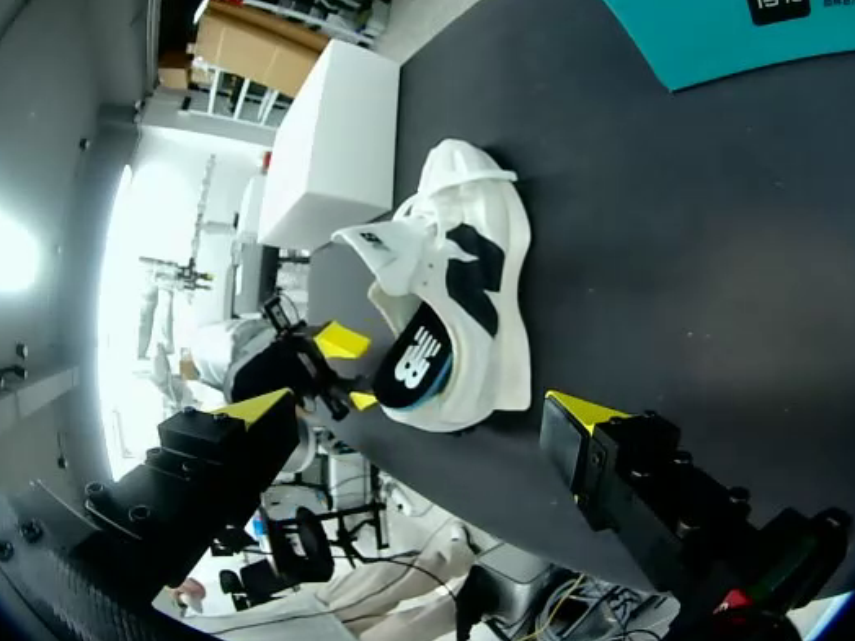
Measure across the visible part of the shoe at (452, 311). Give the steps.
True size ≈ 21.4 cm
Edges: (419, 188), (481, 419)
Size in the image = √((481 - 419)² + (419 - 188)²) = 239 px
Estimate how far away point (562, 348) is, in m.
0.269
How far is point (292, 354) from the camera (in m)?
0.315
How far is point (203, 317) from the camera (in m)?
3.597
